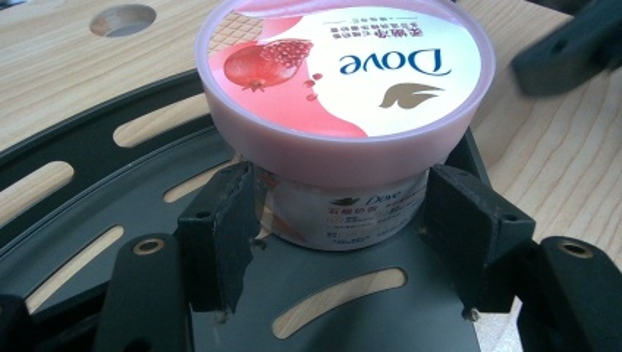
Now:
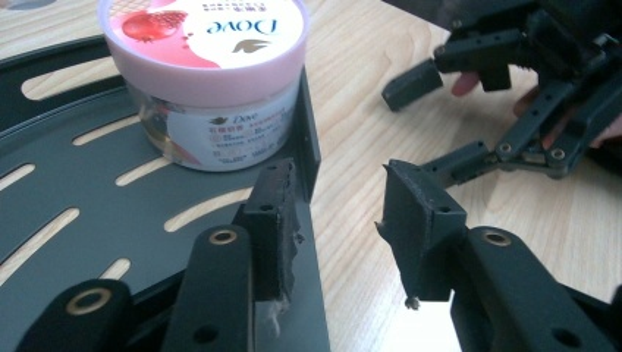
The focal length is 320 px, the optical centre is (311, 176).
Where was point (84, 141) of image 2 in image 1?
[176, 197]
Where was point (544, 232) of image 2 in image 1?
out of view
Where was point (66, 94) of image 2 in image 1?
[157, 137]
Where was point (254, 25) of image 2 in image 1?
[408, 59]
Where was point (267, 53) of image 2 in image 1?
[436, 109]
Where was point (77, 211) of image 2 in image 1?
hidden
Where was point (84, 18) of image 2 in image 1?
[183, 43]
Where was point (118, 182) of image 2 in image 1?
hidden
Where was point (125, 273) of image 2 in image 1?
out of view
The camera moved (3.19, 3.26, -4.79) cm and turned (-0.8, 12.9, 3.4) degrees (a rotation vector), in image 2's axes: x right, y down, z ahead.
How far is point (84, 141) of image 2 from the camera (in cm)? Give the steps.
Same point in image 1: (176, 197)
Lens distortion: small
Corrected for the turn = (176, 197) rotated by (0.8, -12.9, -3.4) degrees = (82, 206)
Parallax in y = 206 - 141 = 65 px
Pixels from centre = 206 - 176 = 30 px
Depth = (focal length * move down - pixels from centre * move ahead) / parallax = (320 * 3.26 - 30 * (-4.79)) / 65 = (1043.2 - (-143.7)) / 65 = 1186.9 / 65 = 18.3 cm
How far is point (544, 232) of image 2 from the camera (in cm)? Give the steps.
Same point in image 1: out of view, so can't triangulate
Depth: about 19.4 cm
